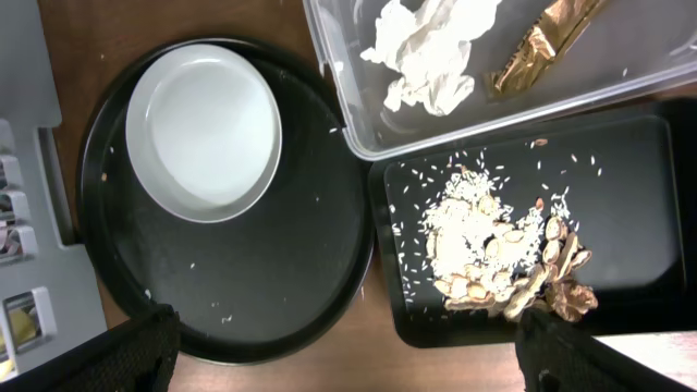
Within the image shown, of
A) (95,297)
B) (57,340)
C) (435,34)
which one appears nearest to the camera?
(435,34)

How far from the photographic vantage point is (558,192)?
0.327 metres

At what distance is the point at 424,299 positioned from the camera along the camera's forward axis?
363mm

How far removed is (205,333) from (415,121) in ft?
1.145

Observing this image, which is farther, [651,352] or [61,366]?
[651,352]

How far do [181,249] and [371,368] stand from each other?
0.856 ft

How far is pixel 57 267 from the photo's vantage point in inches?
15.39

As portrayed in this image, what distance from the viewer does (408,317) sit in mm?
366

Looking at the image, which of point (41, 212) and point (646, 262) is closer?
point (646, 262)

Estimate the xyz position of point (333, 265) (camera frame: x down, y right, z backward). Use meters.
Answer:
(0.076, -0.013, -0.382)

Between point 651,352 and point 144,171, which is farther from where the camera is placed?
point 144,171

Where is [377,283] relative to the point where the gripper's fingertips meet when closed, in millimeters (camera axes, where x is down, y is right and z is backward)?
(60, 34, -282)

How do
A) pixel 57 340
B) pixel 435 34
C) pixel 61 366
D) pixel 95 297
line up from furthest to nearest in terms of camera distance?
pixel 95 297 → pixel 57 340 → pixel 435 34 → pixel 61 366

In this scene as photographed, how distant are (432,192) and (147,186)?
0.322 metres

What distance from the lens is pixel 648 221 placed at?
0.314m

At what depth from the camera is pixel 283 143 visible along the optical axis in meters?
0.379

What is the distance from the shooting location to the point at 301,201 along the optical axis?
0.382 metres

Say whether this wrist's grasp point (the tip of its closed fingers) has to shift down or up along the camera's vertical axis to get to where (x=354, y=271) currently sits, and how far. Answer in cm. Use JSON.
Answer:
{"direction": "down", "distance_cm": 4.6}

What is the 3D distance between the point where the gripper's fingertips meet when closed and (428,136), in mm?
272

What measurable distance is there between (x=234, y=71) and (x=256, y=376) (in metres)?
0.353

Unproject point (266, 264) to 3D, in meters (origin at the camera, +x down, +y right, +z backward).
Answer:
(0.078, -0.090, -0.400)

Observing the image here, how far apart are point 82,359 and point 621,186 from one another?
0.391 metres

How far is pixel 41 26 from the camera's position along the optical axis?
1.422 ft

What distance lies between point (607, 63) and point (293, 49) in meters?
0.292

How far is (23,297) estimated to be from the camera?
353 millimetres

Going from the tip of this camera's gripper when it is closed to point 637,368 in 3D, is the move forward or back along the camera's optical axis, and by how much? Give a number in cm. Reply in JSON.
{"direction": "back", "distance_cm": 3.3}

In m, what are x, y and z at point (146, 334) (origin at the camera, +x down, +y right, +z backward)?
(0.032, -0.045, -0.080)
